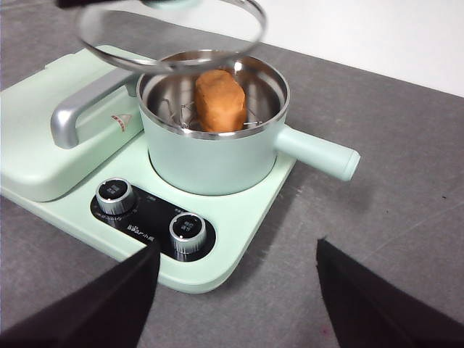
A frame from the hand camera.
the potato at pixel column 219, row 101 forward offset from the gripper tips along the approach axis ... 0.23 m
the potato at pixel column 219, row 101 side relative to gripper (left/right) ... left
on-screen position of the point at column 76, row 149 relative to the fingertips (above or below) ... above
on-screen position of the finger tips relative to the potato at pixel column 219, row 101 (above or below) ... below
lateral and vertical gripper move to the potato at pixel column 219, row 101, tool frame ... left by 0.02 m, up by 0.02 m
